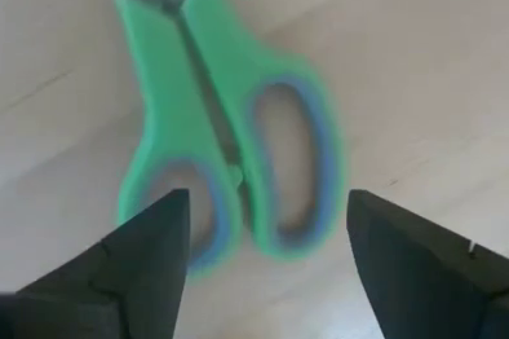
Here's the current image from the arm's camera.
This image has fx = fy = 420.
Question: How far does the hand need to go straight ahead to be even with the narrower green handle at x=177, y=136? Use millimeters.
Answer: Approx. 15 mm

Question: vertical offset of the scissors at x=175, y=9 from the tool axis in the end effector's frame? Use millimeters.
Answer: Up: 50 mm

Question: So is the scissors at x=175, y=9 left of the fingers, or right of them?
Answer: Left

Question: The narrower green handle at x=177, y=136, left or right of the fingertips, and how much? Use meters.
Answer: Left: 0.02 m

